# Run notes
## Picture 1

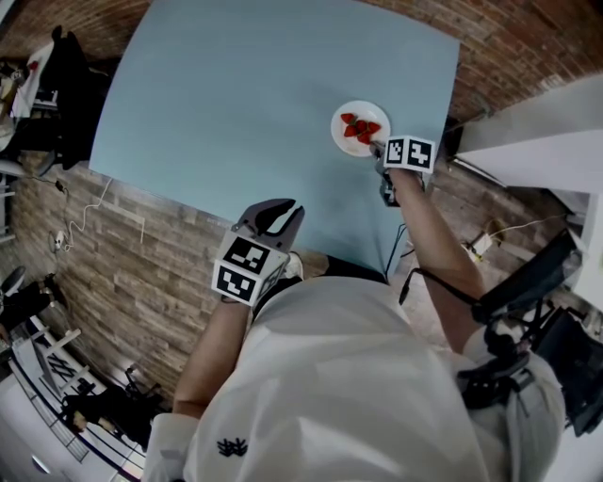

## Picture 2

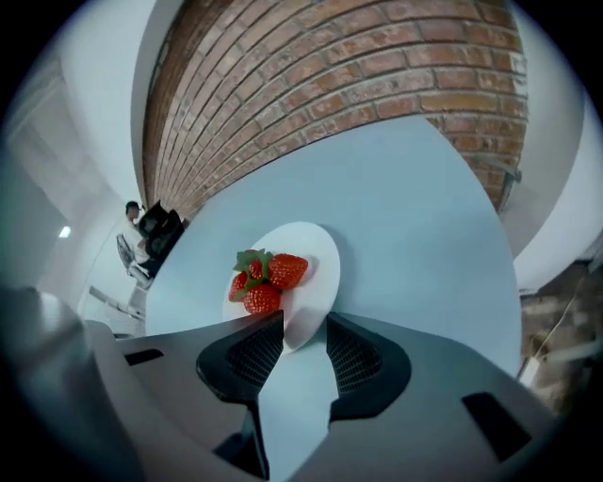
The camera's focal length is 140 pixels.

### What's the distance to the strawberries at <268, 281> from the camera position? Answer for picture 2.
12.9 cm

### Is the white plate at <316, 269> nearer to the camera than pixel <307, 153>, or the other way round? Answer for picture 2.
the white plate at <316, 269>

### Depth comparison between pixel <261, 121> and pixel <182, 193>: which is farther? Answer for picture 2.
pixel <182, 193>

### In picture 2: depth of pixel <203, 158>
59.4 cm

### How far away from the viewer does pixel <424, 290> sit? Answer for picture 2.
8.2 cm

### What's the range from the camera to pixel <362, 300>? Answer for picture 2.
10.3 cm

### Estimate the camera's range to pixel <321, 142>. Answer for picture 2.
37.5 cm

